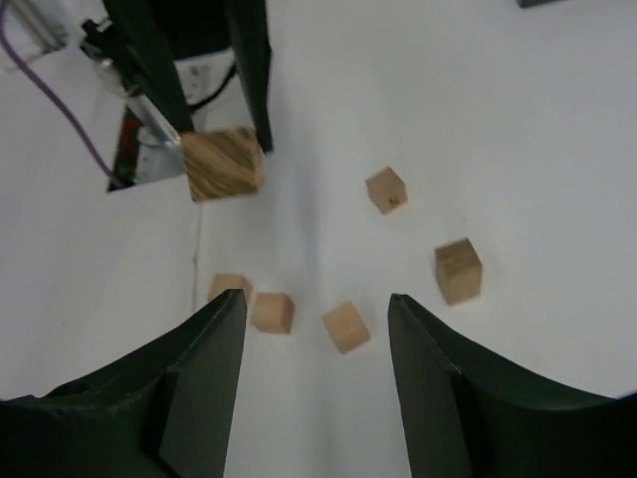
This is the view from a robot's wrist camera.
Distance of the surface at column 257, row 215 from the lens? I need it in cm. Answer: Roughly 52.1 cm from the viewpoint.
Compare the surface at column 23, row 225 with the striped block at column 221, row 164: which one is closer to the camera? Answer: The striped block at column 221, row 164 is nearer the lens.
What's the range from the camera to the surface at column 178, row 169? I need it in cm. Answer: The camera is 57.8 cm from the surface at column 178, row 169.
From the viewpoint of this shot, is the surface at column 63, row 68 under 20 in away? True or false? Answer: false
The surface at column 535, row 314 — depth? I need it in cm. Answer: Depth: 39.7 cm.
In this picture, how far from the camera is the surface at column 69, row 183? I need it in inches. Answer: The surface at column 69, row 183 sits about 24.4 in away.
